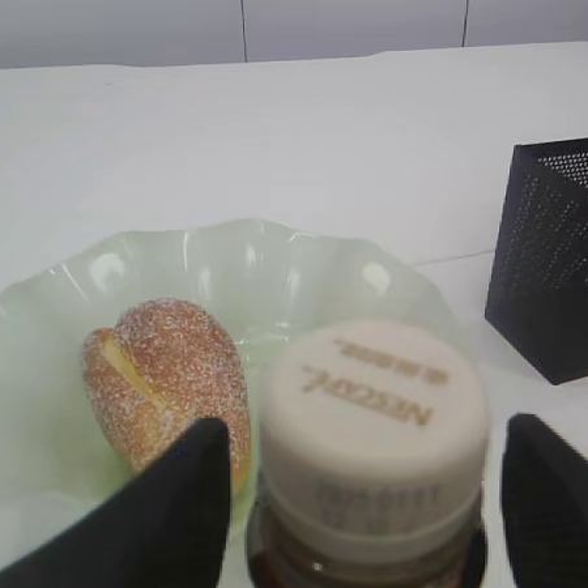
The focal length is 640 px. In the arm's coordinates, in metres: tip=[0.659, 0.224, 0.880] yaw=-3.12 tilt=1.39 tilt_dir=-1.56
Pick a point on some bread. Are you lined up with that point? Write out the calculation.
Bread: pixel (163, 380)
Where the gripper would land if lowered vertically: below the image
Offset right in the image ~ -0.073 m
Offset up in the image ~ 0.108 m
Image right, in the arm's axes = (cos(yaw), sin(yaw)) = (cos(-3.12), sin(-3.12)) = (-1.000, -0.022)
Image up, in the arm's axes = (-sin(yaw), cos(yaw)) = (0.022, -1.000)
Move = offset right * image right + offset up * image up = -0.073 * (-1.000, -0.022) + 0.108 * (0.022, -1.000) = (0.075, -0.106) m
Target = tip + move = (0.659, 0.224) + (0.075, -0.106) = (0.734, 0.118) m
Distance to move = sqrt(0.075**2 + (-0.106)**2) = 0.130 m
Lined up (within 0.02 m)? 0.130 >= 0.02, so no
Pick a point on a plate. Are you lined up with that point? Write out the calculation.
Plate: pixel (261, 273)
Where the gripper would land if lowered vertically: below the image
Offset right in the image ~ -0.051 m
Offset up in the image ~ 0.231 m
Image right, in the arm's axes = (cos(yaw), sin(yaw)) = (cos(-3.12), sin(-3.12)) = (-1.000, -0.022)
Image up, in the arm's axes = (-sin(yaw), cos(yaw)) = (0.022, -1.000)
Move = offset right * image right + offset up * image up = -0.051 * (-1.000, -0.022) + 0.231 * (0.022, -1.000) = (0.056, -0.230) m
Target = tip + move = (0.659, 0.224) + (0.056, -0.230) = (0.715, -0.006) m
Distance to move = sqrt(0.056**2 + (-0.230)**2) = 0.237 m
Lined up (within 0.02 m)? 0.237 >= 0.02, so no
